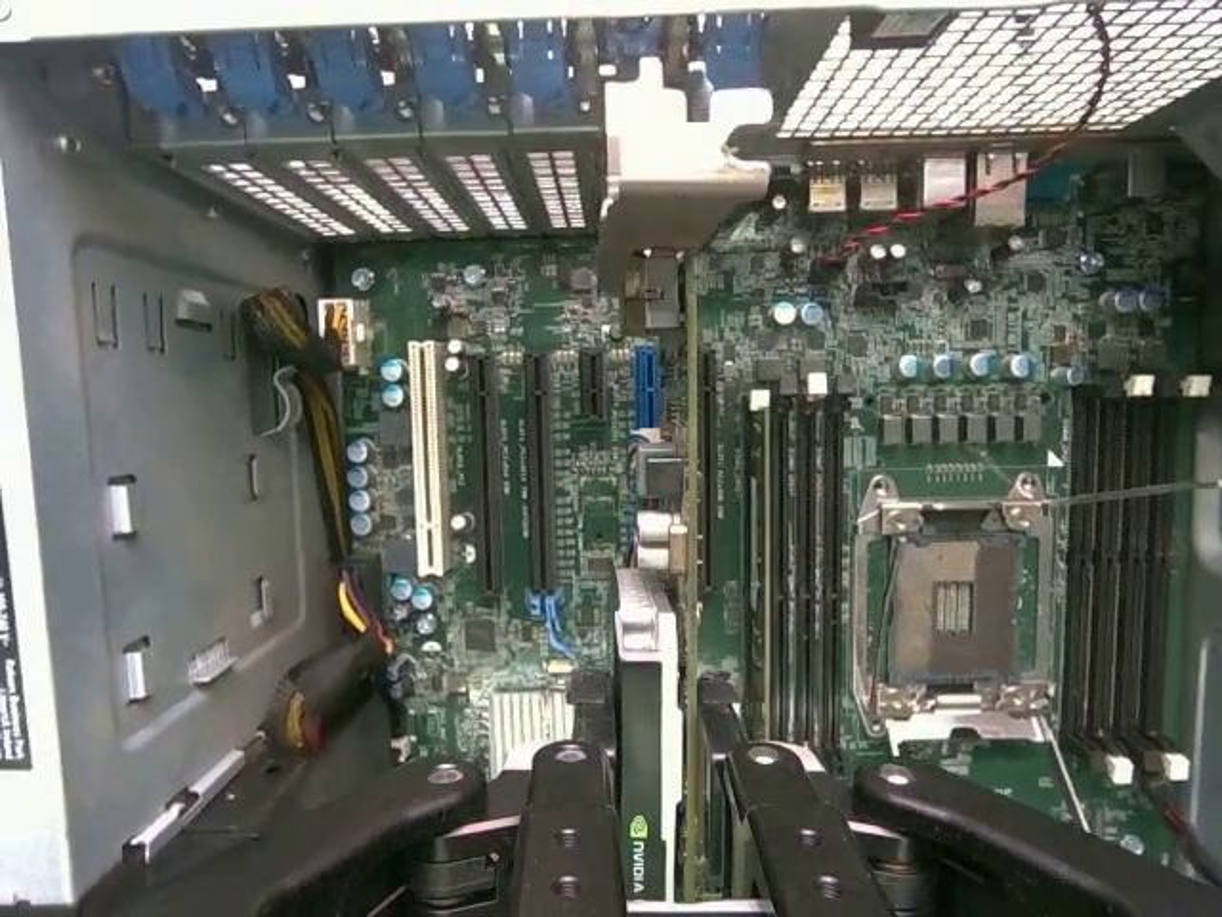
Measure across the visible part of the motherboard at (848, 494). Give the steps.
True size ≈ 31.6 cm
Edge pixels: (349, 460), (1185, 517)
Size in pixels = √((1185 − 349)² + (517 − 460)²) = 838 px
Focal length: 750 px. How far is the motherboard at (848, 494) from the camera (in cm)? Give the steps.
Depth = focal length × true size ÷ size in pixels = 750 × 31.6 ÷ 838 = 28.3 cm
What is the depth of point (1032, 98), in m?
0.205
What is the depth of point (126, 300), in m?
0.171
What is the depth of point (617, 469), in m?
0.284
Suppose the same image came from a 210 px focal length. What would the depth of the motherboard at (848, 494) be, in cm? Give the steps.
Depth = focal length × true size ÷ size in pixels = 210 × 31.6 ÷ 838 = 7.9 cm
